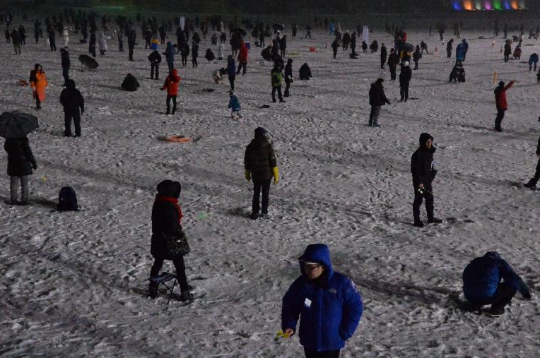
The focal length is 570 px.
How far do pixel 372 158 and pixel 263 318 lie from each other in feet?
24.0

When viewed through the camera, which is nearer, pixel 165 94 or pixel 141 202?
pixel 141 202

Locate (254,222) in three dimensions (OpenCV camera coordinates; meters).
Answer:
(-0.23, 0.66, 8.79)

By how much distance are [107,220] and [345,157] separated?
586 centimetres

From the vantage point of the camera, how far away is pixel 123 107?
1741 cm

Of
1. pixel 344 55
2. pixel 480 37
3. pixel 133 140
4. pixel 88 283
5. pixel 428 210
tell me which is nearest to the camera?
pixel 88 283

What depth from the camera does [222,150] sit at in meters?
12.9

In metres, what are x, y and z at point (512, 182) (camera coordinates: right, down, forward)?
(4.70, 0.07, 11.06)

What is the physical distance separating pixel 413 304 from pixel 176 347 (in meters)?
2.61

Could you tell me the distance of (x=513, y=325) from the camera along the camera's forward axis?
19.0 feet

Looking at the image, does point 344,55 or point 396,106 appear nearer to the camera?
point 396,106

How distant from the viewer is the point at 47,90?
64.8 ft

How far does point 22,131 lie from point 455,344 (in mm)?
6898

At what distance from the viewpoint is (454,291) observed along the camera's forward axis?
21.4 ft

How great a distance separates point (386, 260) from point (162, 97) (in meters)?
13.2

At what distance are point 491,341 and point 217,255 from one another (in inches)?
139

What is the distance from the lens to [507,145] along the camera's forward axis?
46.1ft

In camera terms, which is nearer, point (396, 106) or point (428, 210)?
point (428, 210)

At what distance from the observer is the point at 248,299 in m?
6.33

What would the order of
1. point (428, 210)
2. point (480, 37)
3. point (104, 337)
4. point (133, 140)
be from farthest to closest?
point (480, 37) > point (133, 140) > point (428, 210) > point (104, 337)

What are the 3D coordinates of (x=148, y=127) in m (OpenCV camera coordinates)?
(-3.16, -1.34, 14.98)

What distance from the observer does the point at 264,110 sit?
57.8ft

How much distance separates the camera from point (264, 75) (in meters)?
25.2
